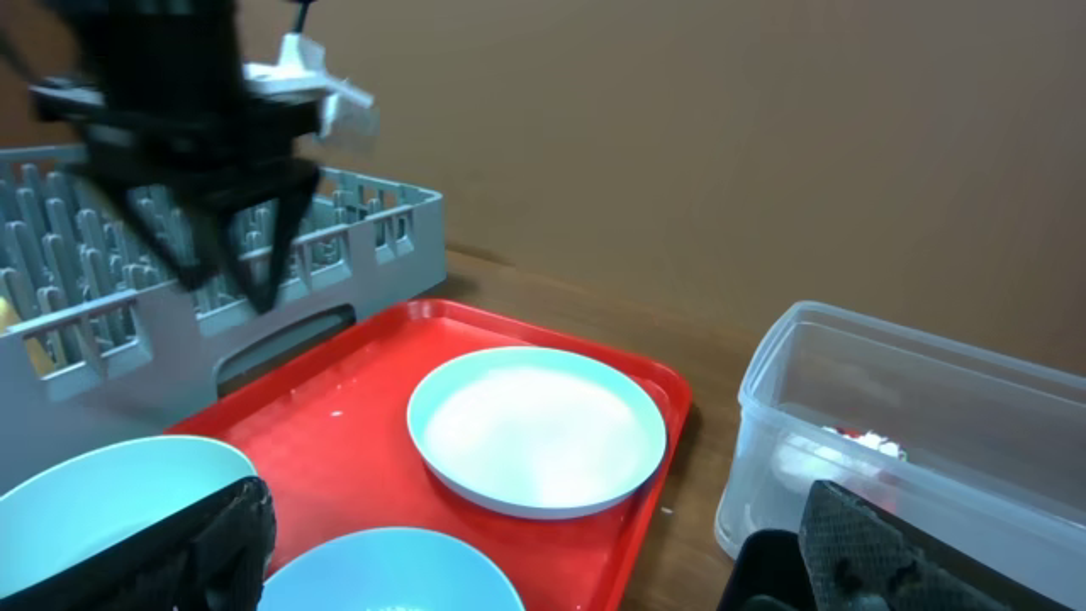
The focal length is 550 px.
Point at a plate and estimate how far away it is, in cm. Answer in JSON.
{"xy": [537, 426], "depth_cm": 41.2}
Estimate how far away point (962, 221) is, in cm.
47.9
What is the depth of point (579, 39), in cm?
58.0
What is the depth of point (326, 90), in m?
0.278
